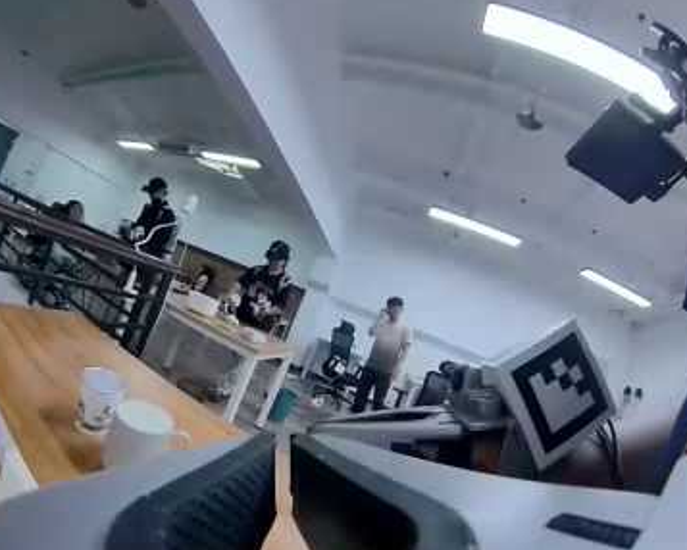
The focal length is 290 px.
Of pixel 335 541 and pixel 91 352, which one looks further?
pixel 91 352

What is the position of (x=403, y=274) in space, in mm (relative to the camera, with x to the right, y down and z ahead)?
(996, -20, 4890)

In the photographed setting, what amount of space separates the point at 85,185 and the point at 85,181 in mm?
84

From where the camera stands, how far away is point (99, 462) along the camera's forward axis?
0.256 m

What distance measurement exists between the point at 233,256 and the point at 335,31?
3955 mm

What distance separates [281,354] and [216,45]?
1.956m

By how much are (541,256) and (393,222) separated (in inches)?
102.12

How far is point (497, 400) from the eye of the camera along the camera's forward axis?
16.3cm

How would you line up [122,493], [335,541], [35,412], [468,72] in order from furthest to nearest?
[468,72] > [35,412] > [335,541] > [122,493]

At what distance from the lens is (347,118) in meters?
3.353

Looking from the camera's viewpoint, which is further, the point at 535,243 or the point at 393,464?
the point at 535,243

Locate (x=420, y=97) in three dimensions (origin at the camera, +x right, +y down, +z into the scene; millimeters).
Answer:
(828, -1792, 2744)

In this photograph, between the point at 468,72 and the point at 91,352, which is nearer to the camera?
the point at 91,352

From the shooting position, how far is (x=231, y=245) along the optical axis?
16.880ft

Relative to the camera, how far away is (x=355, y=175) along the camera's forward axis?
14.588 feet

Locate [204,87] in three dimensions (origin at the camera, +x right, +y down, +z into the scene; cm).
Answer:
(-175.7, -259.9, 327.1)

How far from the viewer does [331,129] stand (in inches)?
120.72

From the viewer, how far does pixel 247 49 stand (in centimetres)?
140.8

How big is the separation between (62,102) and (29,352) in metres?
6.281

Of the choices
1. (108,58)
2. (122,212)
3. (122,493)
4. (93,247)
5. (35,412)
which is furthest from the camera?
(122,212)

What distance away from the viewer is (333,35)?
2288 mm

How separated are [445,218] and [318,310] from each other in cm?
245.1

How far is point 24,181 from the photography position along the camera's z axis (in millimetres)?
3175
